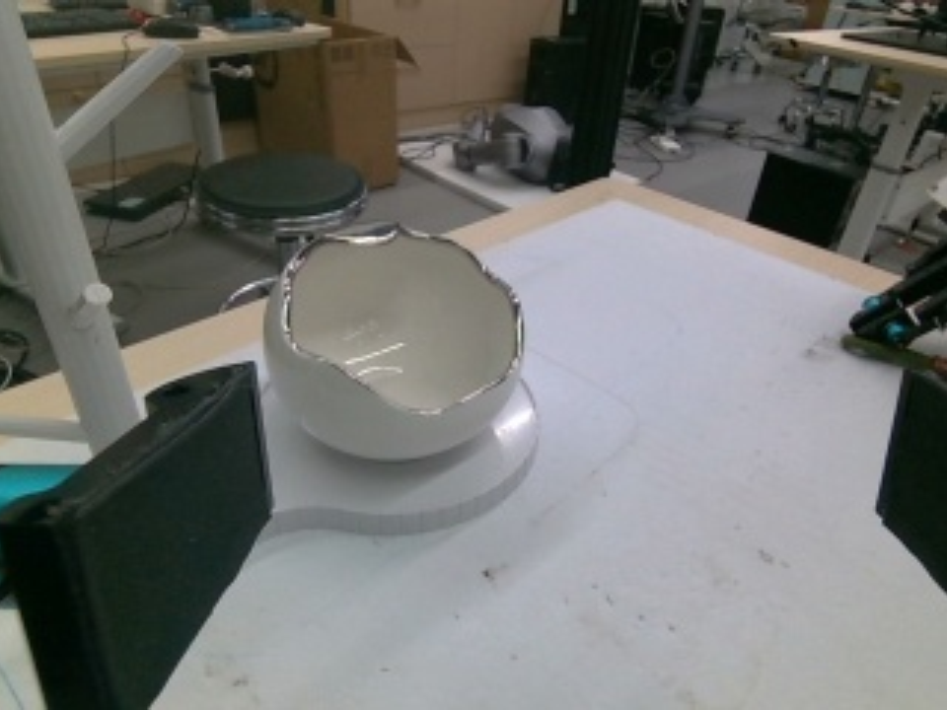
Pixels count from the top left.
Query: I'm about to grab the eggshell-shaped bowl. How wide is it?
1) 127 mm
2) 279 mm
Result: 1
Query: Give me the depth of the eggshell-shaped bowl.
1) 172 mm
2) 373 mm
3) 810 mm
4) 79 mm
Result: 2
